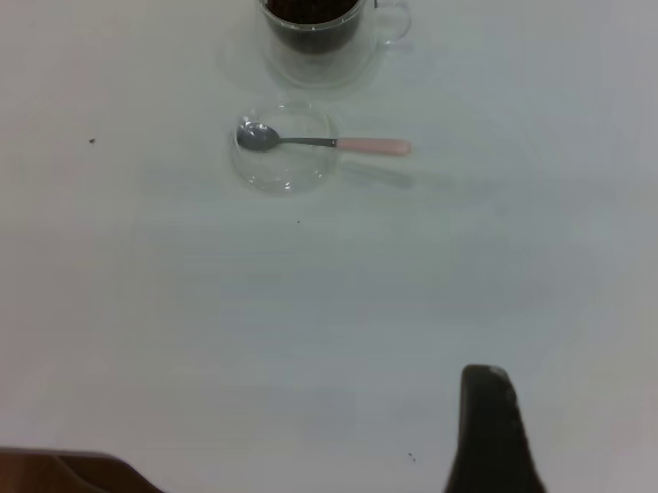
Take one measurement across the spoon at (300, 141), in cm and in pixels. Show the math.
Physical size ≈ 13.2 cm
Opposite edges: (235, 132), (404, 156)
Apparent size = √((404 - 235)² + (156 - 132)²) = 171 px
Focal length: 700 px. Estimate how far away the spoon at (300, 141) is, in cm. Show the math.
Distance = focal length · physical size / apparent size = 700 · 13.2 / 171 = 54.0 cm
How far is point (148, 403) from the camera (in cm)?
45.0
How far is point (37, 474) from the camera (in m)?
0.43
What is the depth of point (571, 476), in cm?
42.8
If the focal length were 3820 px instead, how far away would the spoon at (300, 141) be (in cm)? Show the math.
Distance = focal length · physical size / apparent size = 3820 · 13.2 / 171 = 294.9 cm
